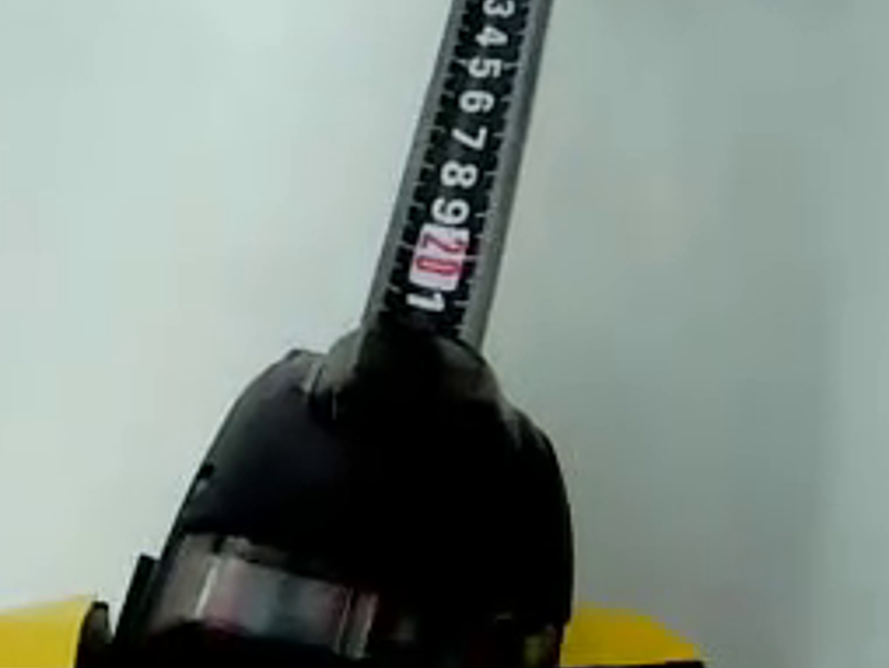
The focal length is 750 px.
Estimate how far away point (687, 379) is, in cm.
15.7
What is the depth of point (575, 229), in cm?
17.0
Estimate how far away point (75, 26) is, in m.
0.186
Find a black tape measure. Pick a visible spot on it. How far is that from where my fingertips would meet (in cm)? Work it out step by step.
Where the fingertips would meet: at (366, 589), depth ≈ 11.6 cm
Black tape measure: at (449, 222), depth ≈ 16.3 cm
Forward = object depth − fingertip depth = 16.3 − 11.6 = 4.7 cm
Right of the fingertips ≈ 1.9 cm
Down from the fingertips ≈ -6.3 cm
Distance = √(forward² + right² + down²) = √(4.7² + 1.9² + (-6.3)²) = 8.1 cm
